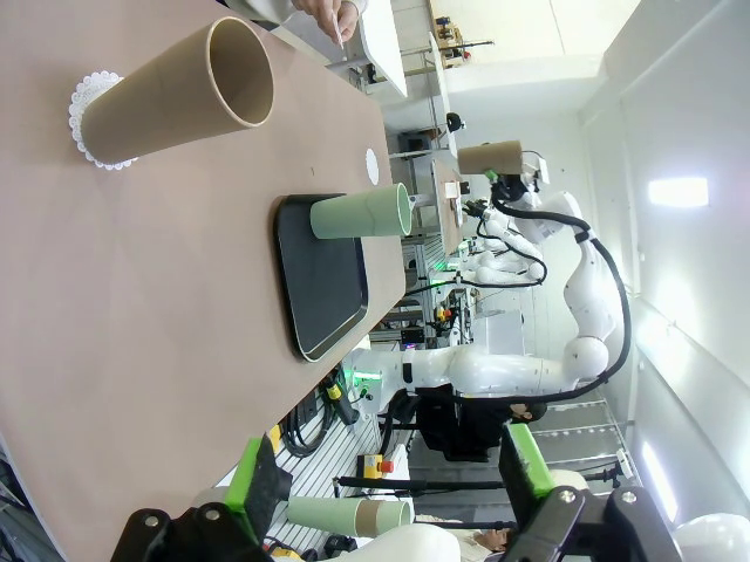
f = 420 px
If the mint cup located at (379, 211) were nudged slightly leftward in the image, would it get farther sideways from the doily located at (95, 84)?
No
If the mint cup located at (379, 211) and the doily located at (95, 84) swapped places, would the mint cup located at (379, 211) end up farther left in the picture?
Yes
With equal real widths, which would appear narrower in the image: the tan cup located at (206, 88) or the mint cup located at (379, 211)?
The mint cup
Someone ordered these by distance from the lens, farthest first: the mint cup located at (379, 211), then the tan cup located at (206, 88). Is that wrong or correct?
Correct
